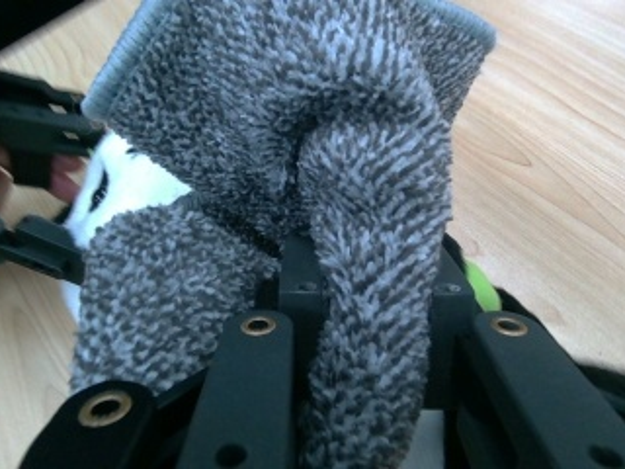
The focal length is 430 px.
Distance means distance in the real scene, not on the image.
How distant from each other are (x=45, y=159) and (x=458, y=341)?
231mm

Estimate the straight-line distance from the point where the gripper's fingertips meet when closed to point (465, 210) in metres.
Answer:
0.14

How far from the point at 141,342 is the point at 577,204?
0.23 meters

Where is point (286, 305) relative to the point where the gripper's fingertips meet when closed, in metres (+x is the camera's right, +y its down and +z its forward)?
(-0.017, 0.005, -0.032)

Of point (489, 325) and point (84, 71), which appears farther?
point (84, 71)

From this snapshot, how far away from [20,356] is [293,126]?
0.24 meters

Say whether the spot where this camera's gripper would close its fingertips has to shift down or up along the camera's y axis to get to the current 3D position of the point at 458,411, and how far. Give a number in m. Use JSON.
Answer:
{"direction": "down", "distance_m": 0.024}

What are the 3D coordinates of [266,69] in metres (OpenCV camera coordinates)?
(-0.009, -0.032, 0.082)

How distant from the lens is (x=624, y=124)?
24.1 cm

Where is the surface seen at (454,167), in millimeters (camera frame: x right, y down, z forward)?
(84, -40, 249)

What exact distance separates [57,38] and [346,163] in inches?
16.77

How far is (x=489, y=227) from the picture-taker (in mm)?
227

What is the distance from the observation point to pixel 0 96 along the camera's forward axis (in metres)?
0.21

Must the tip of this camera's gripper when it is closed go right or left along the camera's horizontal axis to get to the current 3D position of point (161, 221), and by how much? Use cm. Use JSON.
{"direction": "left", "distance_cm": 5.4}

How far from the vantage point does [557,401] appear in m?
0.06

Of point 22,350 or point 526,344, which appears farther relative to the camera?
point 22,350

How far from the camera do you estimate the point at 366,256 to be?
3.13 inches

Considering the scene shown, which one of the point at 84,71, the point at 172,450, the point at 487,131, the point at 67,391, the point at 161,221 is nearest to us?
the point at 172,450

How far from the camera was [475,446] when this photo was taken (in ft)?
0.22

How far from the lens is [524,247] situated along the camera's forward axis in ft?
0.71

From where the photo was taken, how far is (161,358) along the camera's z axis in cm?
9.2

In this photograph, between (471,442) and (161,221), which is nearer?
(471,442)

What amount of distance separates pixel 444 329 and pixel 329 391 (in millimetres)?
24

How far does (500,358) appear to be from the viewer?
65mm

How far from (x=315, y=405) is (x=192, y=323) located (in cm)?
3.6

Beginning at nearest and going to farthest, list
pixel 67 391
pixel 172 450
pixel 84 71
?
pixel 172 450 → pixel 67 391 → pixel 84 71

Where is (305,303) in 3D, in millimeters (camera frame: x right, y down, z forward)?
(-1, 13, 79)
